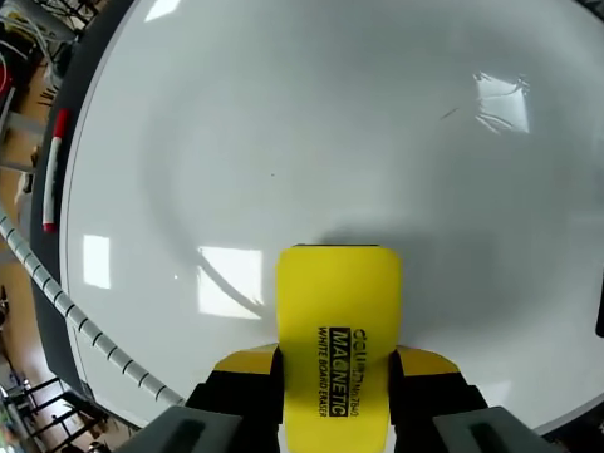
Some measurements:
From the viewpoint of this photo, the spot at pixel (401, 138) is 5.7 in away.
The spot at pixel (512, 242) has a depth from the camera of 5.1 in.
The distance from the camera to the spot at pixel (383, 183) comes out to 5.7 in.
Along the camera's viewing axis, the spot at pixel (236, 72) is 6.4 in out.
